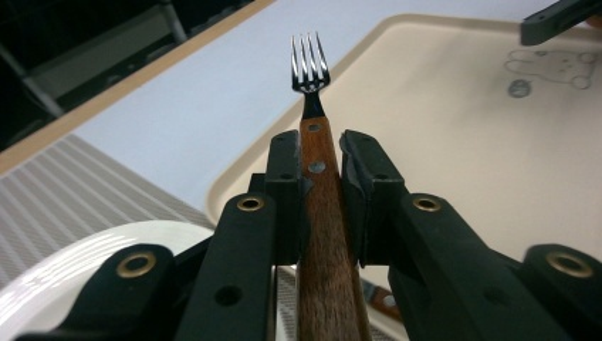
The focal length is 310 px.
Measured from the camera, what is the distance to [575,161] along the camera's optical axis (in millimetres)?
228

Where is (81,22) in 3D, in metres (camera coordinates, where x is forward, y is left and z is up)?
(1.420, 1.019, 0.691)

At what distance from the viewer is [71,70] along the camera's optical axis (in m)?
1.440

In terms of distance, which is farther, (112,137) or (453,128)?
(112,137)

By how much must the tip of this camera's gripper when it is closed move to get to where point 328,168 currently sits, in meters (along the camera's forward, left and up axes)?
(0.005, -0.005, -0.004)

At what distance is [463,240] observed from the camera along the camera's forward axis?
6.2 cm

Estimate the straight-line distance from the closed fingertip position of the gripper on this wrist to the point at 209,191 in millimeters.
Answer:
168

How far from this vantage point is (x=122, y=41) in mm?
1585

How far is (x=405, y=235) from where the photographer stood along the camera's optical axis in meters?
0.072

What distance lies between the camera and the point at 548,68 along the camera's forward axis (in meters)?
0.309

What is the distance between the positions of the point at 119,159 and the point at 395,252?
33.1 cm

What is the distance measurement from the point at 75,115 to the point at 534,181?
55.7 centimetres

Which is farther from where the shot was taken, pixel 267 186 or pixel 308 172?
pixel 308 172

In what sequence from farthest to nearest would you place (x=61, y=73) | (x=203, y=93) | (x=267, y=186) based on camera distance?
(x=61, y=73)
(x=203, y=93)
(x=267, y=186)

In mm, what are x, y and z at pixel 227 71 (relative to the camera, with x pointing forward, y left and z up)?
(424, 101, 136)

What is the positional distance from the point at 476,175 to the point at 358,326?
8.15 inches

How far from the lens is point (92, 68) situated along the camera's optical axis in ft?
4.961

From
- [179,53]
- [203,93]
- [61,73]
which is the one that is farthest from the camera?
[61,73]

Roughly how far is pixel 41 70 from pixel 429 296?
1.804m

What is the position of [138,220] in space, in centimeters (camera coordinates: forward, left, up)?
(26.3, 13.9, -4.3)

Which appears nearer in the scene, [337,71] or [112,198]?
[112,198]

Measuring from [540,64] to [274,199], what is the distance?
1.203 feet

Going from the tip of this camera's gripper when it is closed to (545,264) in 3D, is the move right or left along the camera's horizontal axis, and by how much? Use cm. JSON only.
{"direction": "right", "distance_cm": 4.3}

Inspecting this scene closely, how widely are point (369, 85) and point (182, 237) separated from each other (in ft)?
0.817

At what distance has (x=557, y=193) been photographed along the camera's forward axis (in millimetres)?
213

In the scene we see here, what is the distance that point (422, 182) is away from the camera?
238 mm

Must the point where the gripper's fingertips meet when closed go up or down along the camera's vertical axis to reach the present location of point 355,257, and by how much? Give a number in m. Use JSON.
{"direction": "down", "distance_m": 0.029}
